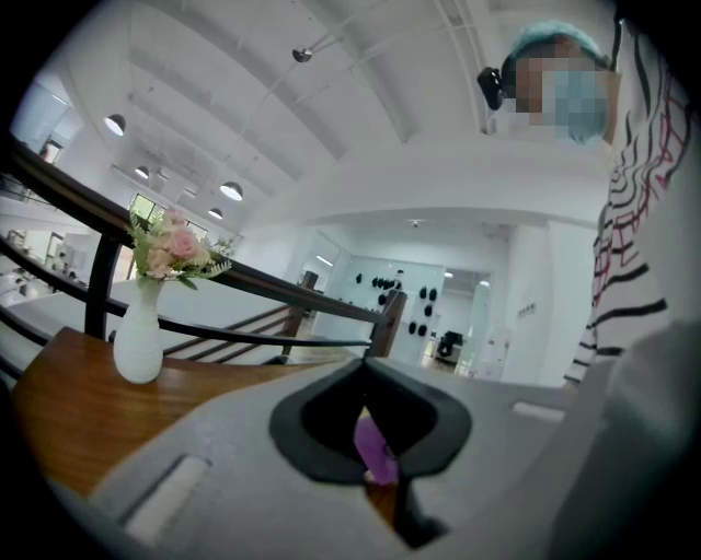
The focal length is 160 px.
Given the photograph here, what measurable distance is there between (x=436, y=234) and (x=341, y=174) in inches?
105.38

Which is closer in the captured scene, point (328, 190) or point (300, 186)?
point (328, 190)

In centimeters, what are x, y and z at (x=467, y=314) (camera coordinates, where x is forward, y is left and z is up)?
(362.5, -269.6, -84.9)

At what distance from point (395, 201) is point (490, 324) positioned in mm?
2941

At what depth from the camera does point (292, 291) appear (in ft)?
2.147

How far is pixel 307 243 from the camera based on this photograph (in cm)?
377.1

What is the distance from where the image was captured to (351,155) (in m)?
3.227

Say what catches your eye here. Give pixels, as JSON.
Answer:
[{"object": "vase", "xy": [137, 333]}]

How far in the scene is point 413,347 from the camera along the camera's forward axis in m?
3.506

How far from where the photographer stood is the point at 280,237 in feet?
12.613

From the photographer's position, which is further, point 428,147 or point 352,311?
point 428,147

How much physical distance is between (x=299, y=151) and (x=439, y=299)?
16.078ft

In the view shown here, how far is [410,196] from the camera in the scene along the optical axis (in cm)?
204.5

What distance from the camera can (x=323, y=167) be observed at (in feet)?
11.924

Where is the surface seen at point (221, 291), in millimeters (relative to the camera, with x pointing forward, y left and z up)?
(1584, 1569, -129)

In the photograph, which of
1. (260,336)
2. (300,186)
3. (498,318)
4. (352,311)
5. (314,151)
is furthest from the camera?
(300,186)

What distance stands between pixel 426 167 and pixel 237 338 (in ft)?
9.391

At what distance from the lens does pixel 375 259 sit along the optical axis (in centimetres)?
465.5
